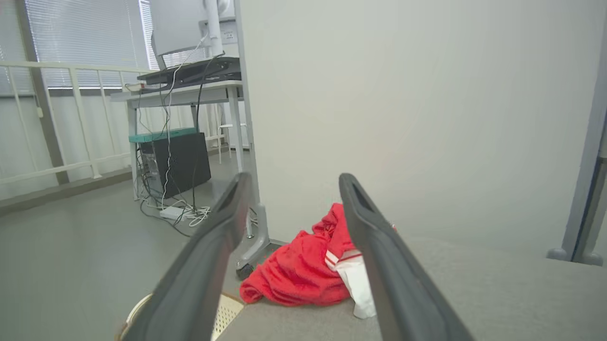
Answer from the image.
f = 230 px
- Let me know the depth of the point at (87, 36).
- 225.2 cm
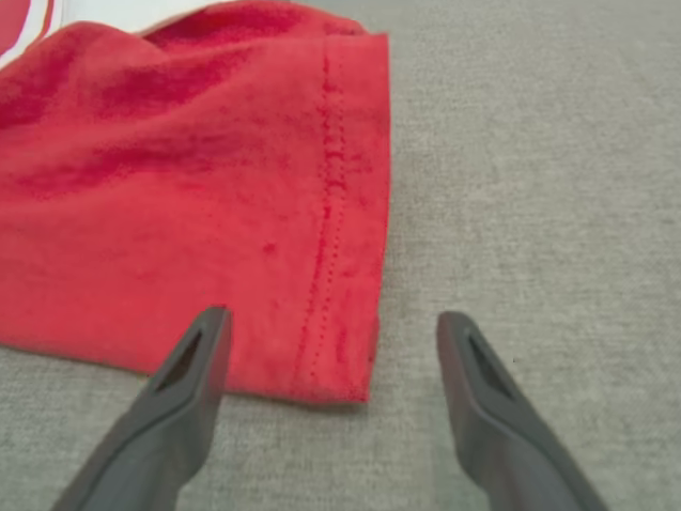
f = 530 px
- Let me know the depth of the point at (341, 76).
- 13.6 cm
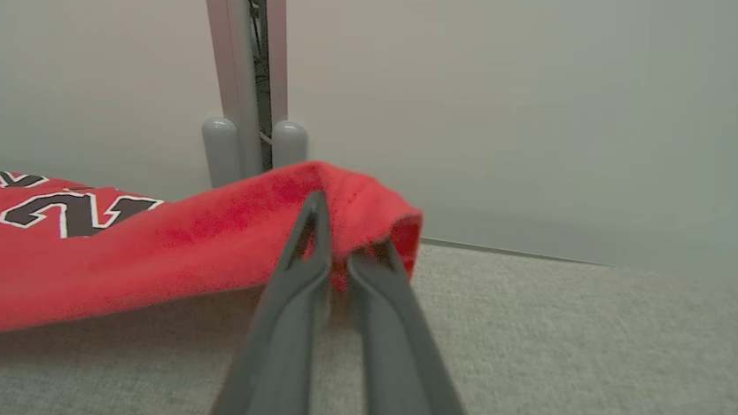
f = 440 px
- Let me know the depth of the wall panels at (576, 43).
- 38.0 cm
